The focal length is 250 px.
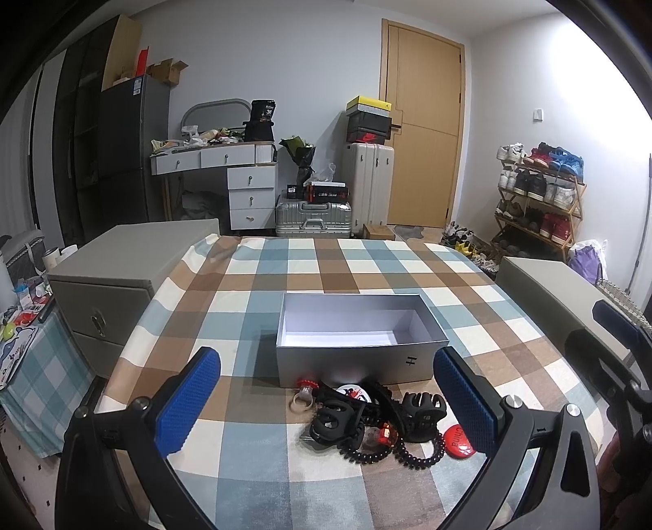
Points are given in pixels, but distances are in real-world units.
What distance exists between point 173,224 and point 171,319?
41.2 centimetres

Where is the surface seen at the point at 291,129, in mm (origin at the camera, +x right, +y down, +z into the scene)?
(-294, -1265, 1840)

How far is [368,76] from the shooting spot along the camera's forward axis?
1647 millimetres

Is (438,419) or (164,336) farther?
(164,336)

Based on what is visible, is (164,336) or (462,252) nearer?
(164,336)

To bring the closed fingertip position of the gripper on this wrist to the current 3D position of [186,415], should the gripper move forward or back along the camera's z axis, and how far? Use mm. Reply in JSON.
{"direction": "back", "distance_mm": 61}

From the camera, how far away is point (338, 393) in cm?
23.5

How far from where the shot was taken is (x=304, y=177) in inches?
74.75

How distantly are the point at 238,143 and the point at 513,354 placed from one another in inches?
70.73

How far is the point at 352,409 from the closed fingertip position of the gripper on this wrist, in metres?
0.13

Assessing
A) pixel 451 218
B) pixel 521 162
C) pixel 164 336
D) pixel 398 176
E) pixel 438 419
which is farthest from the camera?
pixel 451 218

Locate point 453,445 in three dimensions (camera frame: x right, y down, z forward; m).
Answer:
(0.126, 0.166, 0.185)

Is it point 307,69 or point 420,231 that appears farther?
point 420,231

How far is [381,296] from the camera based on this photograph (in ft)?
1.05

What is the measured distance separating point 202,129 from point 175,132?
320 mm

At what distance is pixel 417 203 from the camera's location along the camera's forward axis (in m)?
2.30

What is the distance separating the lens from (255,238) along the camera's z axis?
2.092 feet

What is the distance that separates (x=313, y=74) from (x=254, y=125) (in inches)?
30.90

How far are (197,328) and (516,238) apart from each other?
1.91 metres

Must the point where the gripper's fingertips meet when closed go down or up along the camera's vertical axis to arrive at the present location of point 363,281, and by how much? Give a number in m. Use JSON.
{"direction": "up", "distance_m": 0.030}

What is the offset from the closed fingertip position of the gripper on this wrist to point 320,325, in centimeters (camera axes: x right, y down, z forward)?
(-0.9, 2.9, 20.5)

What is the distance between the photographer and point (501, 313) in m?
0.40

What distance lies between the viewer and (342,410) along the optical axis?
0.717ft

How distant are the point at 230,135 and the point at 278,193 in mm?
624

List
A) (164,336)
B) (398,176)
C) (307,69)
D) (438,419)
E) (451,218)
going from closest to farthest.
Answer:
(438,419)
(164,336)
(307,69)
(398,176)
(451,218)

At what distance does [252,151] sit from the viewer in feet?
4.87

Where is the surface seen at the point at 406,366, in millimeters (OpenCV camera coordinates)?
(88, 96, 253)
